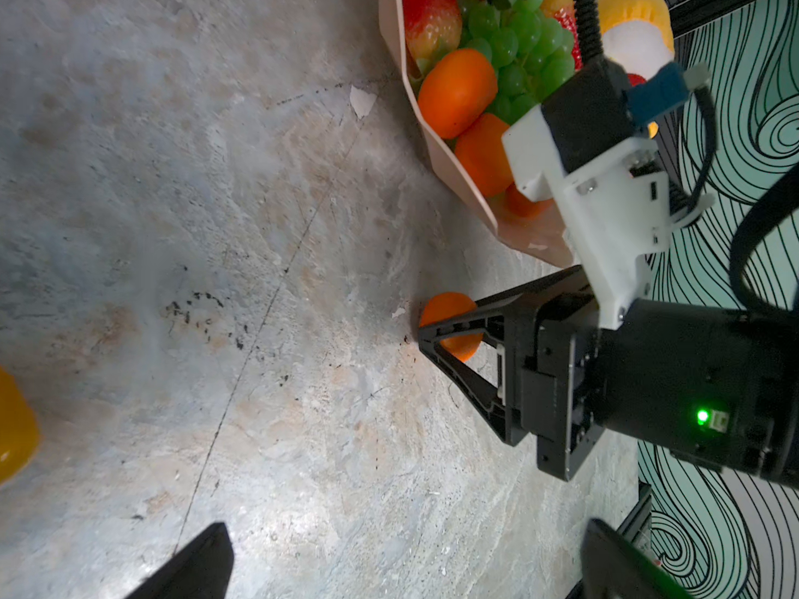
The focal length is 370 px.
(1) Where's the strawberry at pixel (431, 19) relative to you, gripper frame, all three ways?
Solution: About 1.5 centimeters right, 13.6 centimeters up and 17.8 centimeters forward.
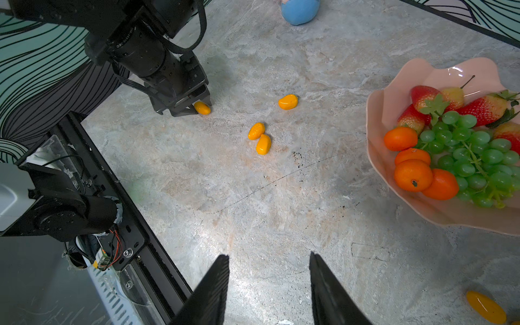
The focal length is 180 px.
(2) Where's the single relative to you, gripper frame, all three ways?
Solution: About 4.5 centimeters right, 2.0 centimeters up and 31.0 centimeters forward.
